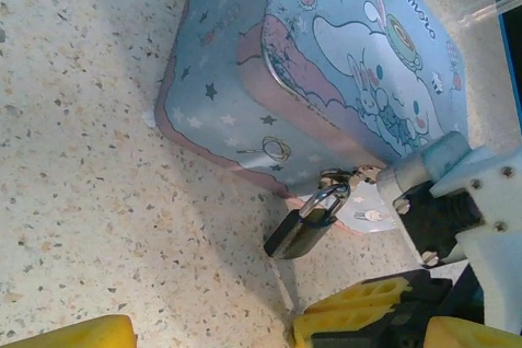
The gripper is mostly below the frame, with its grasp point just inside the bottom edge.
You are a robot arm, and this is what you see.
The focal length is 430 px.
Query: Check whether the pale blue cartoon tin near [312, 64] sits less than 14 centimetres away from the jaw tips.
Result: yep
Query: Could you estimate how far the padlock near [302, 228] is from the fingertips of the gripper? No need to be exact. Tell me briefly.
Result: Close to 12 centimetres.
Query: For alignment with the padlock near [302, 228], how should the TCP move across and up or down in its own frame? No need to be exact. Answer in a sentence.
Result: Go 1 centimetre to the right and 4 centimetres down.
